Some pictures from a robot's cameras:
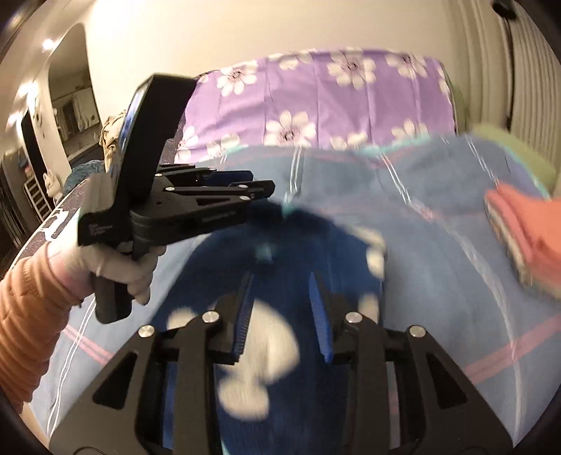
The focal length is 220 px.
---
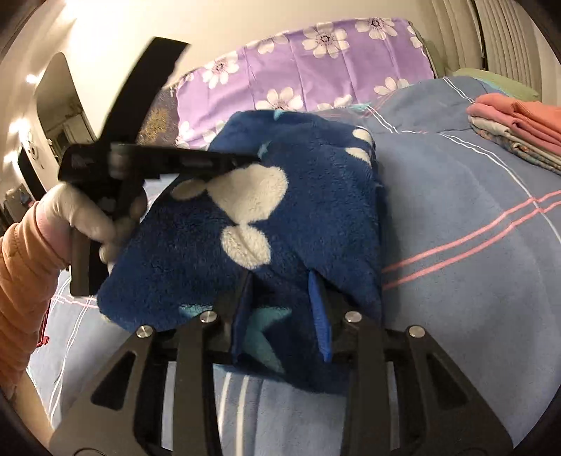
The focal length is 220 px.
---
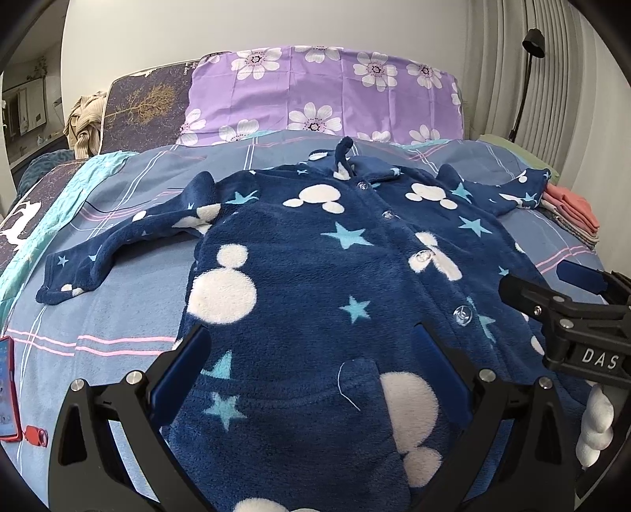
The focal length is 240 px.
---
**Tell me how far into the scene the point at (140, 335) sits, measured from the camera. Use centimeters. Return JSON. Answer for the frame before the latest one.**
{"result_cm": 6.2}

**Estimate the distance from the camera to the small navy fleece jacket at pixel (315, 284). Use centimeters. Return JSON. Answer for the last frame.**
{"result_cm": 20.6}

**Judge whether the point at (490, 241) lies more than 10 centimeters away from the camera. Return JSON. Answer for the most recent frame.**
{"result": true}

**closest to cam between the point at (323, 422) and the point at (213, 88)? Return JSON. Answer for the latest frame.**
{"result": "point at (323, 422)"}

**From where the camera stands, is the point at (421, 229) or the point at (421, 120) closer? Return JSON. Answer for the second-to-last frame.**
{"result": "point at (421, 229)"}

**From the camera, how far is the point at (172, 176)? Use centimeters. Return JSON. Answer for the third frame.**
{"result_cm": 52.8}

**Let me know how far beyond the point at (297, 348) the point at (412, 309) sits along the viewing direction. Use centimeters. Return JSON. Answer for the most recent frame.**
{"result_cm": 2.5}

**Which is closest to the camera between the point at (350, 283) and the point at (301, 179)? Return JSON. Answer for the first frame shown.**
{"result": "point at (350, 283)"}

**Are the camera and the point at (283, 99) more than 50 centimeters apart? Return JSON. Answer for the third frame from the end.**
{"result": true}

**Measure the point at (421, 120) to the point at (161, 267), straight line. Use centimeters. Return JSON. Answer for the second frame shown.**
{"result_cm": 62.6}

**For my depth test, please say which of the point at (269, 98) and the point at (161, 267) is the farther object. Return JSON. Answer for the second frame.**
{"result": "point at (269, 98)"}

